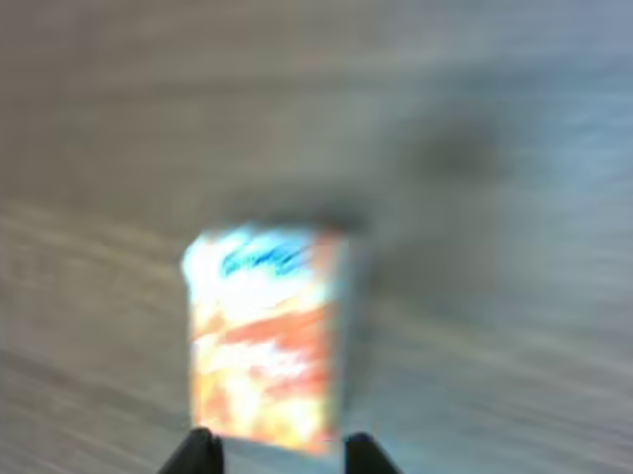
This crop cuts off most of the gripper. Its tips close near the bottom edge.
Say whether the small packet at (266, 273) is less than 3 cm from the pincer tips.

No.

